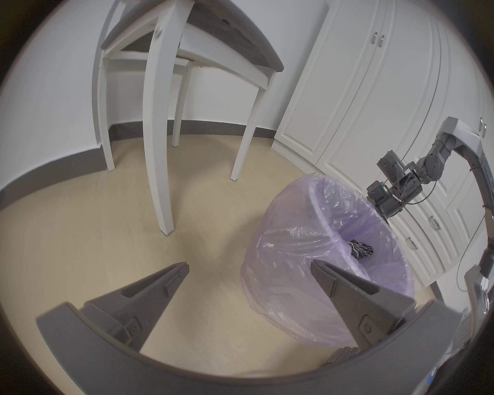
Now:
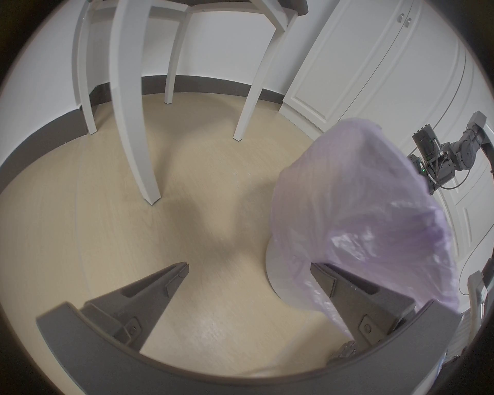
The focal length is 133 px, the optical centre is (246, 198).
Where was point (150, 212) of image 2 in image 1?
[166, 241]
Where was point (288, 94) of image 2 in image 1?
[279, 131]
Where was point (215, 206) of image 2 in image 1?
[216, 237]
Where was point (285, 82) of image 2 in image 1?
[275, 120]
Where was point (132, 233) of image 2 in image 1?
[151, 256]
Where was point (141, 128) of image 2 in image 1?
[166, 184]
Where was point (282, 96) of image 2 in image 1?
[273, 132]
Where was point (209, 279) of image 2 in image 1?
[211, 292]
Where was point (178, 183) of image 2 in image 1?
[187, 218]
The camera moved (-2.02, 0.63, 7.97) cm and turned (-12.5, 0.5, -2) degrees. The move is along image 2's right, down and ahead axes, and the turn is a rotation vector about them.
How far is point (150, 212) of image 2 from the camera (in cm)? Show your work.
Same point in image 1: (166, 241)
Lens distortion: too large to triangulate
Depth ≈ 20.8 cm
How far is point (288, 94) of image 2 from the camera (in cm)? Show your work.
Same point in image 1: (279, 131)
Lens distortion: too large to triangulate
Depth ≈ 73.2 cm
